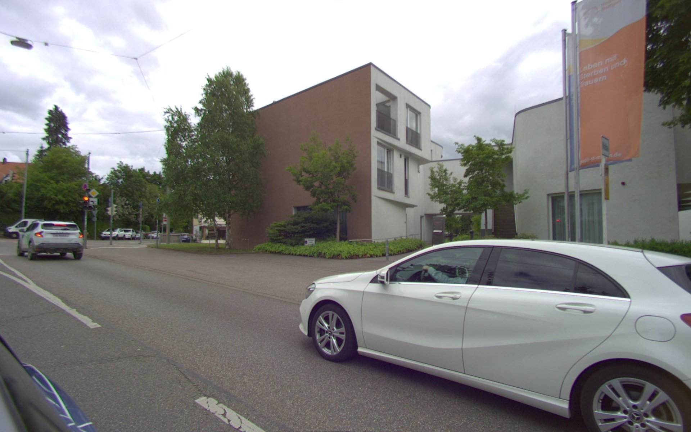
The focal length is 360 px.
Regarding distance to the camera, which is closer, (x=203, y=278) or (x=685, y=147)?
(x=203, y=278)

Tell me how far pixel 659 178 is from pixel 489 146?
20.3ft

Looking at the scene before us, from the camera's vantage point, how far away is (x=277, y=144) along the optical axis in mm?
24654

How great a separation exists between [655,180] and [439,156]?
23.3m

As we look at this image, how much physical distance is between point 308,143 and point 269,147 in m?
4.14

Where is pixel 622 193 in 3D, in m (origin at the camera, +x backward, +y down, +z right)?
(-14.31, -0.82, 11.23)

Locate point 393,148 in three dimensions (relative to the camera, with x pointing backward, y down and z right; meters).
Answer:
(-21.62, -3.85, 3.19)

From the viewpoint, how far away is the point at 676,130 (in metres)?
13.0

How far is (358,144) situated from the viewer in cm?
1969

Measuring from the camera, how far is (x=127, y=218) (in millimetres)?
54871

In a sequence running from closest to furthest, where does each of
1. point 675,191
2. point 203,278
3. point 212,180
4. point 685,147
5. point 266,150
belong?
point 203,278, point 675,191, point 685,147, point 212,180, point 266,150

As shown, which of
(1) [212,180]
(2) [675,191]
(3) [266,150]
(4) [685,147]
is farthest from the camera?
(3) [266,150]

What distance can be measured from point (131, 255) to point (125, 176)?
44.5 meters

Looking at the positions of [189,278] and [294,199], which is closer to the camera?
[189,278]

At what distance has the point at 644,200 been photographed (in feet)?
45.0

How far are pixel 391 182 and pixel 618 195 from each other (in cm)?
1083

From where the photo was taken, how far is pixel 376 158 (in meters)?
19.6

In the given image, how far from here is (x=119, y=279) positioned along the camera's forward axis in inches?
406

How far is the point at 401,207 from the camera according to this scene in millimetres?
23382

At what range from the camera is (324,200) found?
17.5m

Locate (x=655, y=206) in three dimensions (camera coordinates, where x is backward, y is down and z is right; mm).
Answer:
(-13434, -310, 11814)

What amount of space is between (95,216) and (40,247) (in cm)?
3792

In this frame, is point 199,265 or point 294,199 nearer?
point 199,265
